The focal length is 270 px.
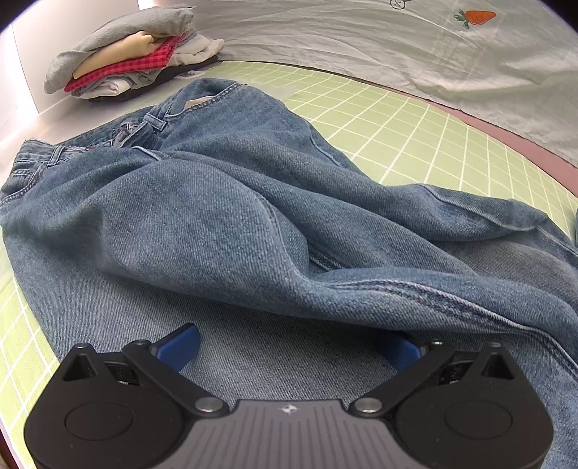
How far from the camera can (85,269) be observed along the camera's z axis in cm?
16.4

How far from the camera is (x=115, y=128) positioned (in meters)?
0.279

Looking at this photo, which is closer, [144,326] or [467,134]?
[144,326]

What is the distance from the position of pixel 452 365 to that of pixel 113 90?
61.3 cm

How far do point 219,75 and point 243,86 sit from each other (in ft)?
0.912

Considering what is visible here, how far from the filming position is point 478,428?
41mm

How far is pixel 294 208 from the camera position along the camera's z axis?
5.18 inches

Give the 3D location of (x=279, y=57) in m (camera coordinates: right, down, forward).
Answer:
(-0.022, -0.446, 0.470)

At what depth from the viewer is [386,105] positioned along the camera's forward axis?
0.348m

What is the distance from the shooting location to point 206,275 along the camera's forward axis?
108 mm

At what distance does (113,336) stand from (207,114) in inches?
9.05

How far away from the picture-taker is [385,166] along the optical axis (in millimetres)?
248

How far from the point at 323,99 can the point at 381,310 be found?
0.361 metres

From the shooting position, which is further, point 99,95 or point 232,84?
point 99,95

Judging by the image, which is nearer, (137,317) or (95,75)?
(137,317)

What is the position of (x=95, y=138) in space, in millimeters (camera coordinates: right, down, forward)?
(-268, -168, 273)

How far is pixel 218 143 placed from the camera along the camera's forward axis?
6.87 inches

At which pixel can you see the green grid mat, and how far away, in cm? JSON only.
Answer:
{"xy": [415, 119], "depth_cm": 32.6}
